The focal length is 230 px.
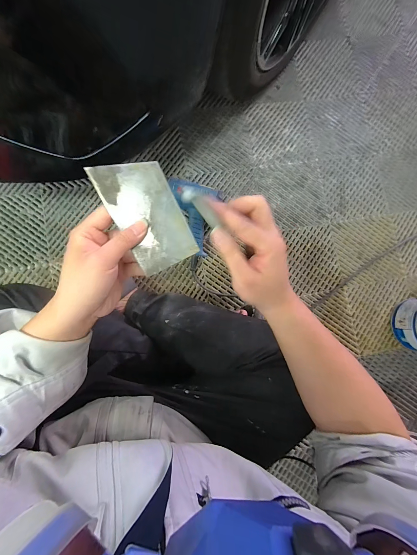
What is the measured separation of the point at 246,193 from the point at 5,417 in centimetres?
70.0

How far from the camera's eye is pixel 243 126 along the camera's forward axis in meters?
0.716

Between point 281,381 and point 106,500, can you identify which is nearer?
point 106,500

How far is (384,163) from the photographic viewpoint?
0.755 meters

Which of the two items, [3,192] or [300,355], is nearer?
[300,355]

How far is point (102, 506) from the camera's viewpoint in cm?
19.6

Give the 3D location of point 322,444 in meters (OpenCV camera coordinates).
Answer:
(0.158, 0.231, 0.321)

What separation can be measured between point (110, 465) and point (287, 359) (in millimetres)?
242

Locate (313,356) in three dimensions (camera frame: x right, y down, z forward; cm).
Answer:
(13.3, 10.1, 29.6)

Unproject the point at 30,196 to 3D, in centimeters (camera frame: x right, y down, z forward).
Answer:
(-50.4, -23.1, 65.9)

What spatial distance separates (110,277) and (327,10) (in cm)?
109.5

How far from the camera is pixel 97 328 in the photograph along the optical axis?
46.3cm

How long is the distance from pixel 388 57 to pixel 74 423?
4.117 feet

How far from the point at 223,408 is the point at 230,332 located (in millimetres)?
128

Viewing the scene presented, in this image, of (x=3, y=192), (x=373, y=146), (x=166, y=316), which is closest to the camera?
(x=166, y=316)

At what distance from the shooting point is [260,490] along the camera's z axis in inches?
9.25

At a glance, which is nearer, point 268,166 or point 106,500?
point 106,500

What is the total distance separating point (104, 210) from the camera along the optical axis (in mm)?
275

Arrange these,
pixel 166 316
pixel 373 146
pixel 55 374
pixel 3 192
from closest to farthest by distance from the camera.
pixel 55 374, pixel 166 316, pixel 3 192, pixel 373 146

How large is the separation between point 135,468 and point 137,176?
0.306 m

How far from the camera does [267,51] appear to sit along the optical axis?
53.5cm

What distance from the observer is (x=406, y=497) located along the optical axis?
0.710 feet

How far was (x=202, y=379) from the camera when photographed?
1.455ft
